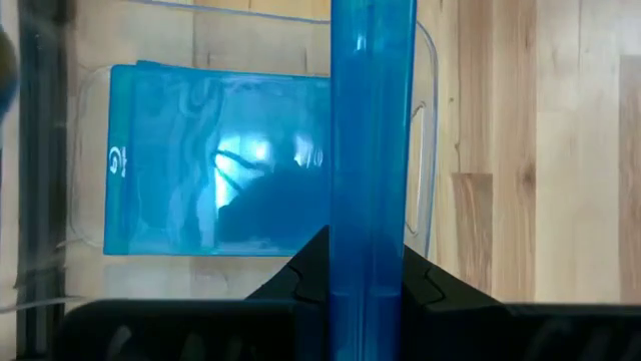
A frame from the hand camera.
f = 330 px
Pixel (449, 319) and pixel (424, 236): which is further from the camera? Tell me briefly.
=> Pixel (424, 236) is deeper.
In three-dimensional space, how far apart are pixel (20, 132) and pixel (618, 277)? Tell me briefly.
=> I get 547 millimetres.
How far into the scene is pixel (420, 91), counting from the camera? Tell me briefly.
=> Roughly 296 millimetres.
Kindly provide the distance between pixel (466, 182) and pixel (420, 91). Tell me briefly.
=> Estimated: 93 millimetres.
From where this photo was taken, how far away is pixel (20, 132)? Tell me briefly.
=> Close to 251 millimetres.
